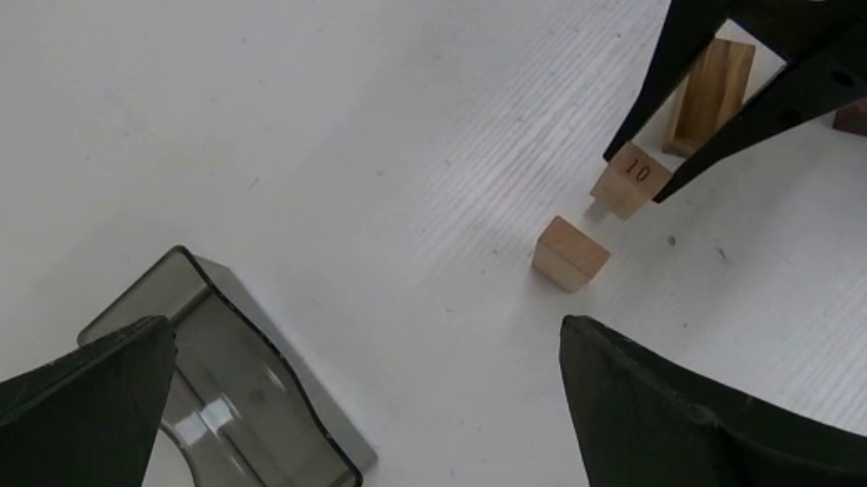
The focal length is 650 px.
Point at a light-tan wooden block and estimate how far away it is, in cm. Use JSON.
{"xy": [636, 175], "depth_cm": 28.6}
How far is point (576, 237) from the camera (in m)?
0.289
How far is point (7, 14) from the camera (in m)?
0.463
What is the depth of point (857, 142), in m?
0.355
